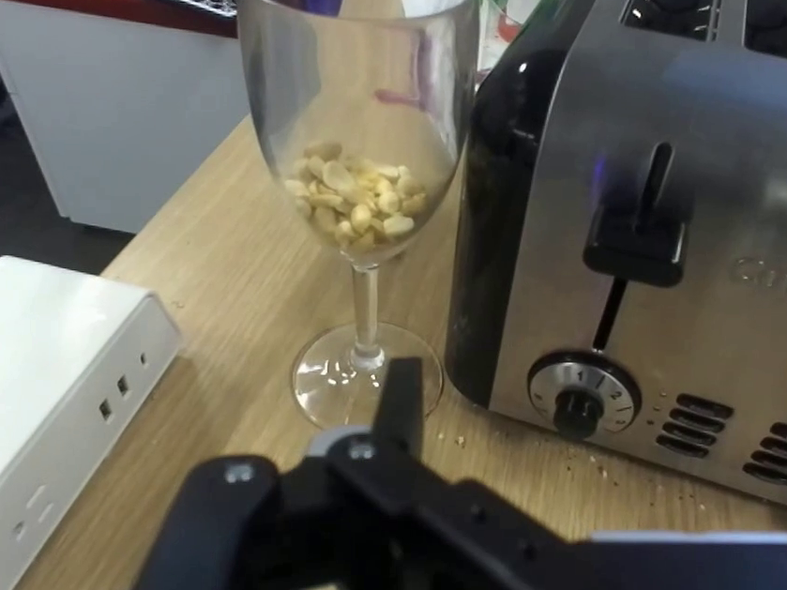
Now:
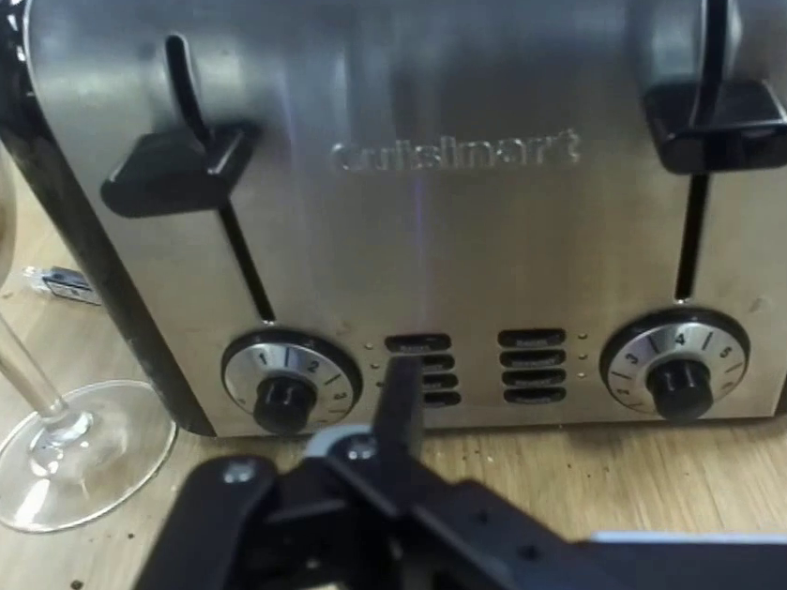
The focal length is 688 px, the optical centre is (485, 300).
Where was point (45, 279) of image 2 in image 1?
hidden
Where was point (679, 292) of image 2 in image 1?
out of view
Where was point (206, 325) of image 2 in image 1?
[545, 335]
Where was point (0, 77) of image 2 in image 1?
[513, 123]
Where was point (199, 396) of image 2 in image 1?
[497, 377]
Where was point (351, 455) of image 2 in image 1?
on the gripper
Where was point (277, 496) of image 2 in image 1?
on the gripper
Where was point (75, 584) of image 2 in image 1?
hidden
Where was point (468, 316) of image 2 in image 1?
[758, 402]
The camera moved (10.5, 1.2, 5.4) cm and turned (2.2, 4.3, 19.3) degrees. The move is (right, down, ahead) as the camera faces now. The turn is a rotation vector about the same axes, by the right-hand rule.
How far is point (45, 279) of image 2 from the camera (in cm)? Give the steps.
Match in image 1: hidden, so can't triangulate
Depth by eye ≈ 38.6 cm
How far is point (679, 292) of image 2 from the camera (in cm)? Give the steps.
Match in image 1: out of view, so can't triangulate
Depth by eye ≈ 22.3 cm
